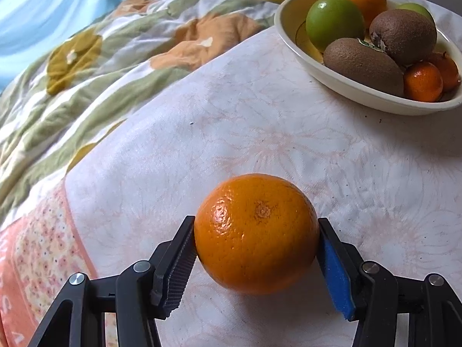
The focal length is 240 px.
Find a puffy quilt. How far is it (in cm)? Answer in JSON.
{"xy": [106, 54], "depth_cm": 49.8}
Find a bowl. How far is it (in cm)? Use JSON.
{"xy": [373, 102], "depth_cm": 13.9}
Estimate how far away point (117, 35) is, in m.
0.500
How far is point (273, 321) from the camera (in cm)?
10.5
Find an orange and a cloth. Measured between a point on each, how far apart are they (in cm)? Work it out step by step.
Orange: at (257, 234), depth ≈ 8.5 cm
Cloth: at (335, 165), depth ≈ 14.6 cm
Difference in the image plane ≈ 5.6 cm
Depth difference = 14.6 - 8.5 = 6.1 cm
Distance = √(difference in the image plane² + depth difference²) = √(5.6² + 6.1²) = 8.3 cm
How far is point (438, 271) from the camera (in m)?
0.104
